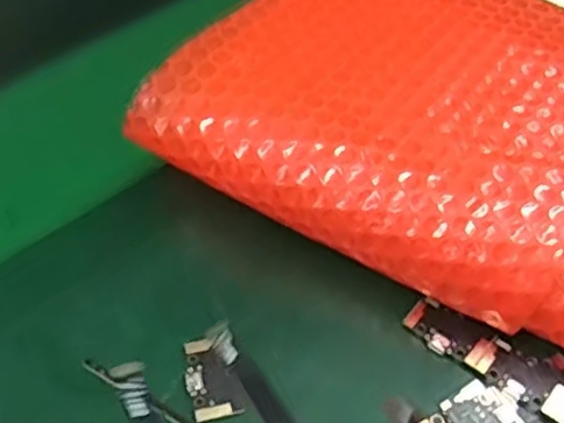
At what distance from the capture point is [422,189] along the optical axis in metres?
0.326

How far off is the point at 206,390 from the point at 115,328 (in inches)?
2.11

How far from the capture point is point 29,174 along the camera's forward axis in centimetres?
41.6

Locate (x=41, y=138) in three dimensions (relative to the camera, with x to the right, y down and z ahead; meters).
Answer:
(-0.138, -0.042, 0.438)

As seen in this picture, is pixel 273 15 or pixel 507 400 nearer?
pixel 507 400

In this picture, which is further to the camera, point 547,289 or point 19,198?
point 19,198

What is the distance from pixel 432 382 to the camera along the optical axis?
12.89 inches

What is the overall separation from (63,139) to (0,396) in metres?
0.160

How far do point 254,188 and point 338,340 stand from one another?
0.257 feet

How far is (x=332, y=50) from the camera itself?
0.376 meters

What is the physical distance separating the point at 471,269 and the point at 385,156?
2.43 inches

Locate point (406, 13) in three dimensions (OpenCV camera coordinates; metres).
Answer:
(0.066, -0.105, 0.395)

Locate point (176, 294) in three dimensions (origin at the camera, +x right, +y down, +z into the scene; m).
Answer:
(-0.049, 0.038, 0.354)

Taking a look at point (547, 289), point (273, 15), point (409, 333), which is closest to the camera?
point (547, 289)

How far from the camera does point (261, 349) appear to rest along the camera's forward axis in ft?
1.116

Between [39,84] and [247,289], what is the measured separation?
25.4cm

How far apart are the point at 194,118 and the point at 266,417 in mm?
135

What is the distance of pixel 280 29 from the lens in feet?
1.246

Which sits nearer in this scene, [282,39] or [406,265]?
[406,265]

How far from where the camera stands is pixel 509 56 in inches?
14.89

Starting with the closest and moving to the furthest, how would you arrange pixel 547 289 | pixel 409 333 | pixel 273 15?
pixel 547 289 → pixel 409 333 → pixel 273 15

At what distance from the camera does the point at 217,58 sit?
36.1 centimetres

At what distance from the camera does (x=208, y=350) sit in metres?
0.340
